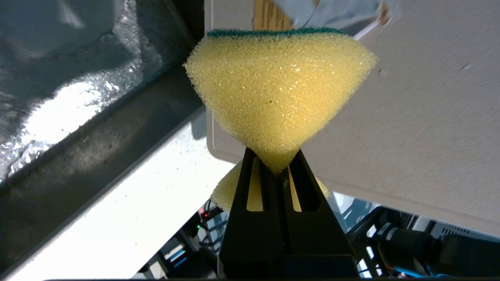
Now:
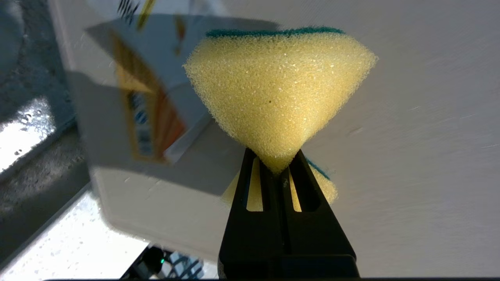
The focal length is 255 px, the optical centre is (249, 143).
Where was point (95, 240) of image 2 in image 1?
[185, 170]
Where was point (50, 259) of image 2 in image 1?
[153, 176]
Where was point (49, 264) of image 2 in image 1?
[152, 180]
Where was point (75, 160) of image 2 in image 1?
[170, 101]
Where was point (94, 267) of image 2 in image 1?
[182, 193]
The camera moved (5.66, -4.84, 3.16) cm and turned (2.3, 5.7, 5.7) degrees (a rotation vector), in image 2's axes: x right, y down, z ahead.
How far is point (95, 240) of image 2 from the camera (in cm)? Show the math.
In image 1: (185, 170)
Lens distortion: small
With the camera's turn undone = (185, 170) rotated by (-2.3, -5.7, -5.7) degrees = (161, 189)
Parallax in x = 161 - 95 = 66 px
Pixels from centre = 161 - 249 = -88 px
Depth = (focal length × move right - pixels from centre × move ahead) / parallax = (255 × 5.66 - (-88) × 3.16) / 66 = (1443.3 - (-278.08)) / 66 = 1721.38 / 66 = 26.1 cm
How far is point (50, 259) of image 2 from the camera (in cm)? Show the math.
In image 1: (153, 176)
Lens distortion: small
With the camera's turn undone = (153, 176) rotated by (-2.3, -5.7, -5.7) degrees = (127, 199)
Parallax in x = 127 - 50 = 77 px
Pixels from centre = 127 - 249 = -122 px
Depth = (focal length × move right - pixels from centre × move ahead) / parallax = (255 × 5.66 - (-122) × 3.16) / 77 = (1443.3 - (-385.52)) / 77 = 1828.82 / 77 = 23.8 cm
